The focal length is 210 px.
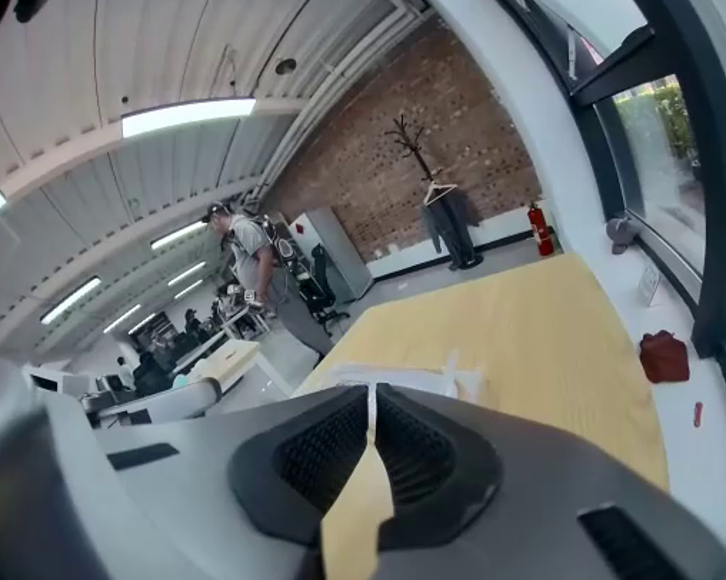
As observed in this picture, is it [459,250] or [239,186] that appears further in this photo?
[239,186]

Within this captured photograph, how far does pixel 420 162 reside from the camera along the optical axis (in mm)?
1906

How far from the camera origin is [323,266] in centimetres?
278.3

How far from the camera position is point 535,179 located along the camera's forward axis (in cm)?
156.9

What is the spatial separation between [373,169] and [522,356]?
277.4 cm

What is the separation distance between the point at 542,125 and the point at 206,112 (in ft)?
7.79

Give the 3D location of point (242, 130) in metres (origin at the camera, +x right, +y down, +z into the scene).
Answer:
(-1.582, -2.026, 2.194)

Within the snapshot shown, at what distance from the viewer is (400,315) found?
22.25 inches

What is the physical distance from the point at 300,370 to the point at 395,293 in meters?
1.45

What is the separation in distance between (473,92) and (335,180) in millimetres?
2081

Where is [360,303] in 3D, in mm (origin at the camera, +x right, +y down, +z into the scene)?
(-31, 194, 3049)

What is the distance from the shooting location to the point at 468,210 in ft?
7.03

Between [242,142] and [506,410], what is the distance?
362.0cm

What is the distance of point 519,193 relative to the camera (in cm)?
173.5

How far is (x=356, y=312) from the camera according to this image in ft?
9.40

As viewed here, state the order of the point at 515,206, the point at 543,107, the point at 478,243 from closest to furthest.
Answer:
the point at 543,107 → the point at 515,206 → the point at 478,243

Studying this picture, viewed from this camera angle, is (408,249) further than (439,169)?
Yes

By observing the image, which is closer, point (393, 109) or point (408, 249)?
point (393, 109)

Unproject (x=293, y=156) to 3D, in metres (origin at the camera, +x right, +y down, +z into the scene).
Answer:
(-1.129, -2.124, 3.041)

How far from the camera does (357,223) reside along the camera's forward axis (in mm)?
3117

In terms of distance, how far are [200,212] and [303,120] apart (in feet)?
8.27

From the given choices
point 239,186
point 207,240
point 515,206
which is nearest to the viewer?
point 515,206

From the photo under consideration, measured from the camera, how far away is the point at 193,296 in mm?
4854
